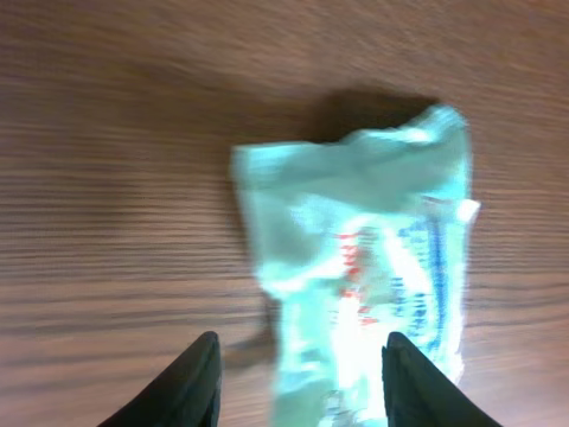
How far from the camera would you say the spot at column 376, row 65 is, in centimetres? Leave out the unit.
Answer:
12.3
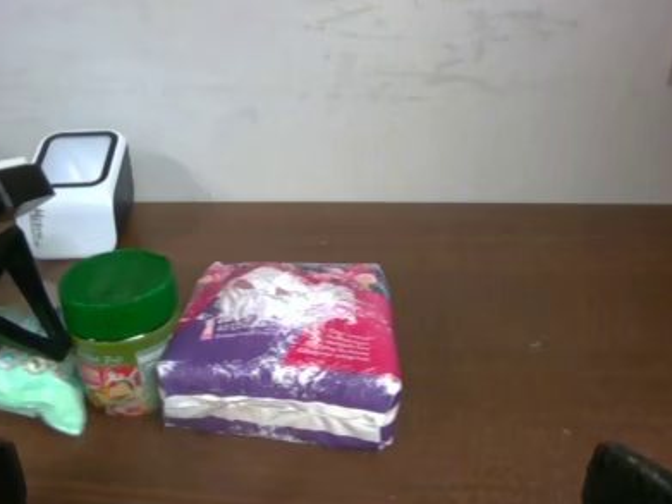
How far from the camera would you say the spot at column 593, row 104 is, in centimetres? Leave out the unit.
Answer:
58.3
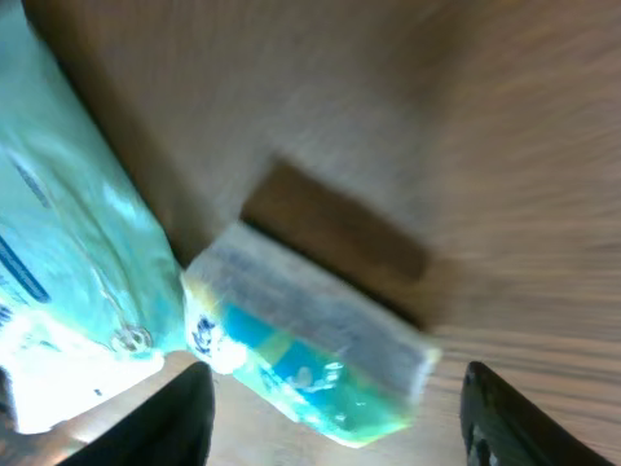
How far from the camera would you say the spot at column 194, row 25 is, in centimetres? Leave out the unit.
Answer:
9.6
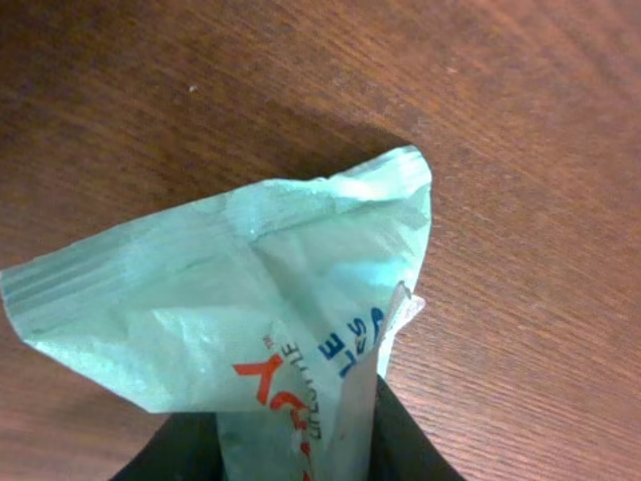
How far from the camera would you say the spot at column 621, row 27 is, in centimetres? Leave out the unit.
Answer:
11.5
